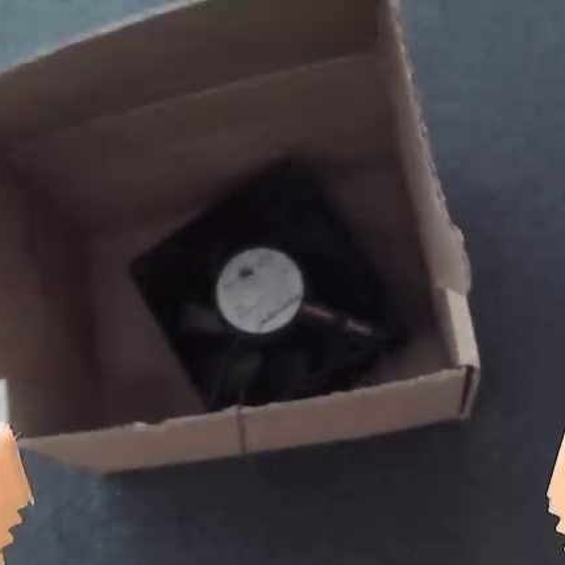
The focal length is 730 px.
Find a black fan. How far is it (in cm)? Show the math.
Location: (268, 303)
Endpoints: (179, 356), (357, 249)
Size in the image = √((357 - 179)² + (356 - 249)²) = 208 px
Actual size ≈ 9.1 cm
Depth = focal length · actual size / size in the image = 730 · 9.1 / 208 = 31.9 cm
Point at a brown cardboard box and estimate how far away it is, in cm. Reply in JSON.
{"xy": [11, 194], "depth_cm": 29.0}
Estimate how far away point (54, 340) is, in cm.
30.4
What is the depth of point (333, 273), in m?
0.31
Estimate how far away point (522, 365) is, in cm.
31.0
